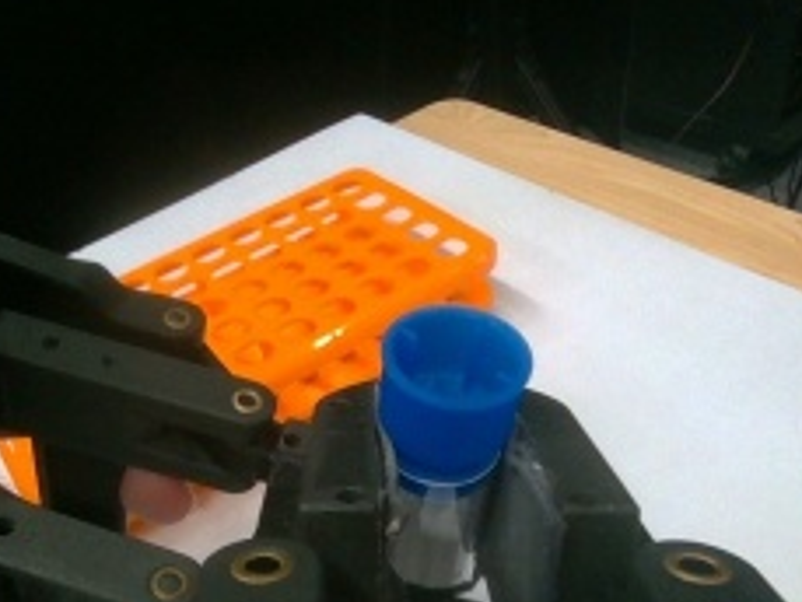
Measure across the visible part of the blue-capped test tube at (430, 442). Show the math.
Physical size ≈ 1.2 cm
Edge pixels: (384, 430), (499, 461)
Size in the image = √((499 - 384)² + (461 - 430)²) = 119 px
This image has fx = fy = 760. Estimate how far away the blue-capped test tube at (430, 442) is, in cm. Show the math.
Depth = focal length · physical size / size in the image = 760 · 1.2 / 119 = 7.7 cm
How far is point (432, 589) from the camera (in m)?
0.09
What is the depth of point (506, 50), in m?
1.49
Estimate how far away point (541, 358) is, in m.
0.38
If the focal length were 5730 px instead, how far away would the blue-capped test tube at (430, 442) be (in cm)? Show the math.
Depth = focal length · physical size / size in the image = 5730 · 1.2 / 119 = 57.8 cm
